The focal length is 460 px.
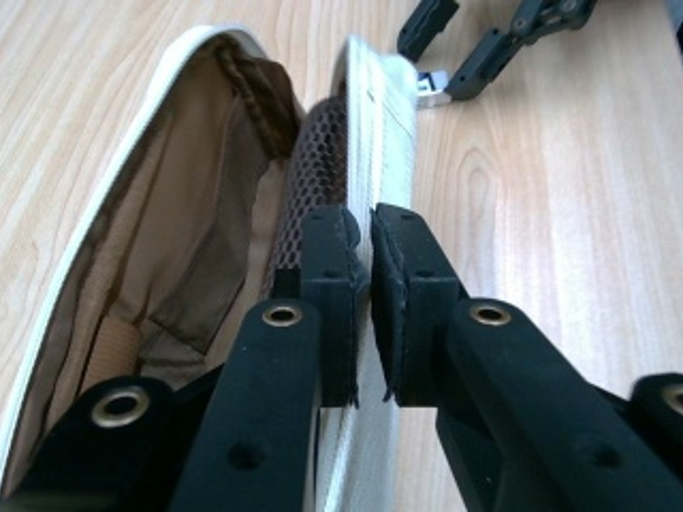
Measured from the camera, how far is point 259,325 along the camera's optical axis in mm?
74

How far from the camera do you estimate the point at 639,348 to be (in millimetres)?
204

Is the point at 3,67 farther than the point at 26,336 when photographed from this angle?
Yes

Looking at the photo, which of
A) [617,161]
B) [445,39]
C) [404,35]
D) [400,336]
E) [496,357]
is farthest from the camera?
[445,39]

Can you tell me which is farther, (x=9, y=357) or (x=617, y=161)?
(x=617, y=161)

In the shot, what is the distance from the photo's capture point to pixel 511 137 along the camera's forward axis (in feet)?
0.858

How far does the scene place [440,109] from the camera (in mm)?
275

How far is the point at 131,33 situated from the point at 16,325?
0.223 meters

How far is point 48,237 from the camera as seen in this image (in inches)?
10.02

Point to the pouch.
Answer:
(165, 257)

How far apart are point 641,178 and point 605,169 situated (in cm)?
1.8

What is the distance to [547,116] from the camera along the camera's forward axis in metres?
0.266

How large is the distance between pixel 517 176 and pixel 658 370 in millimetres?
112

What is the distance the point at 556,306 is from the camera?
21.5 centimetres

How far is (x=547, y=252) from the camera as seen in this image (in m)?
0.227

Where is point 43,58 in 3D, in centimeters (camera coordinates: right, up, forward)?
(-21.5, 14.3, 32.7)

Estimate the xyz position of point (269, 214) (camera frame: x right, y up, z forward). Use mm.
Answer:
(-36, 21, 232)

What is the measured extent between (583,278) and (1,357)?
0.286m
